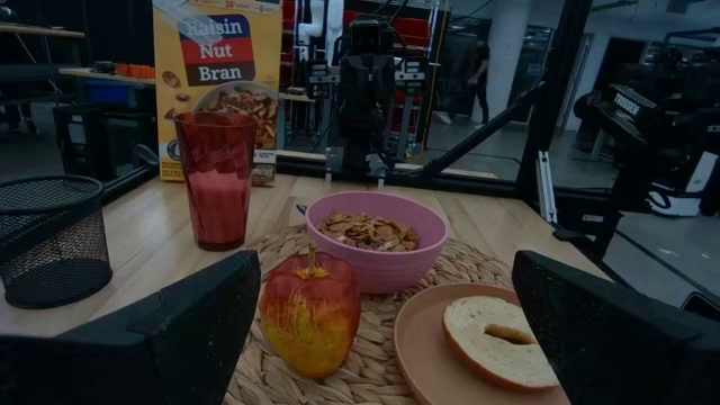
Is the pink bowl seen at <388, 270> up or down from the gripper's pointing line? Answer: down
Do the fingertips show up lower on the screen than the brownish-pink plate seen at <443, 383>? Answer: no
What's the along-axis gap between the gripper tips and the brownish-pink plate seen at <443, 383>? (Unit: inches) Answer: 4.9in
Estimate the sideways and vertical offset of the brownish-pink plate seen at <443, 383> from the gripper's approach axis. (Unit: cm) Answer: 5.4cm to the right, then 17.4cm down
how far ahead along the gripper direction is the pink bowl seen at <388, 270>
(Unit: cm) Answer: 19.6cm
